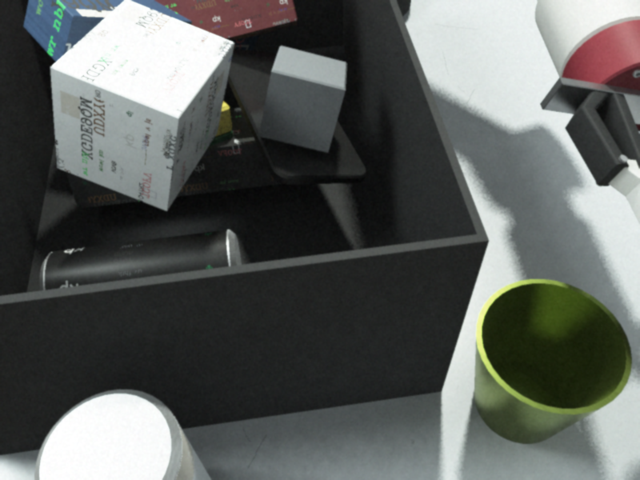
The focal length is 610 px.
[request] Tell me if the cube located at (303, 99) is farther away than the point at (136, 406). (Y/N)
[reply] Y
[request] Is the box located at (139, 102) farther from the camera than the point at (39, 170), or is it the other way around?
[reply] the point at (39, 170)
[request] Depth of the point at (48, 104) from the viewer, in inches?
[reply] about 22.4 inches
